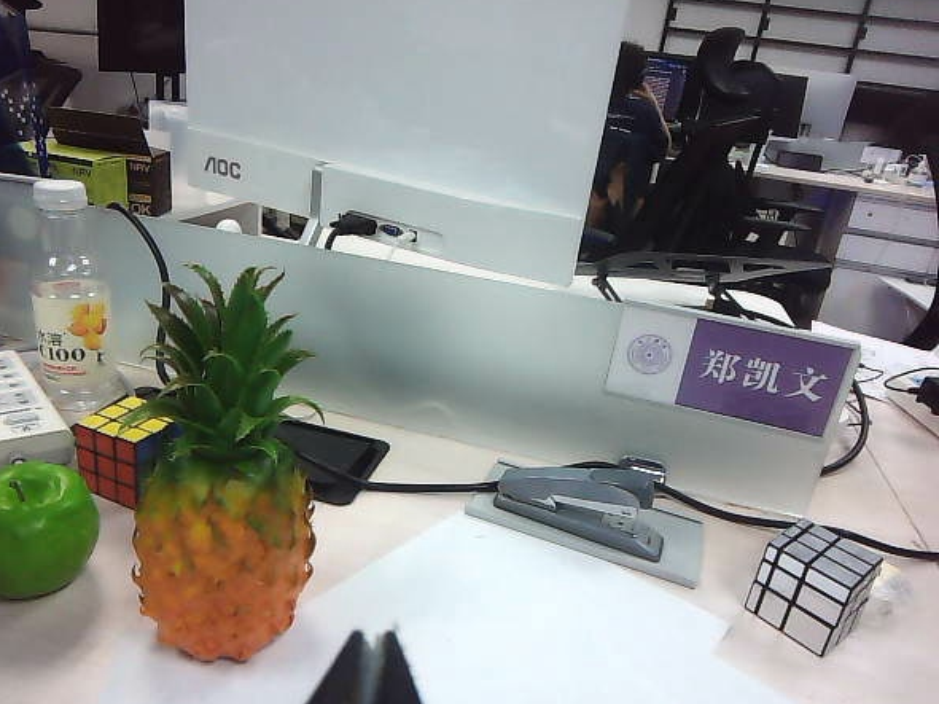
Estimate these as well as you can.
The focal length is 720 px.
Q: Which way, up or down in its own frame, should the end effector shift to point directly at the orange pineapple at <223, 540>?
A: down
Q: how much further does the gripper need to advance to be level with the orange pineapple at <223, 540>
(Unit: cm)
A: 21
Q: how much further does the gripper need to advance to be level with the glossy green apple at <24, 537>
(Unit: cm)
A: 24
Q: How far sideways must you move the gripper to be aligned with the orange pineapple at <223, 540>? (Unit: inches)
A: 4 to the left
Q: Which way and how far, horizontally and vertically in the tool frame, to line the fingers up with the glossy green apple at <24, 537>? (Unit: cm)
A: 24 to the left, 23 down
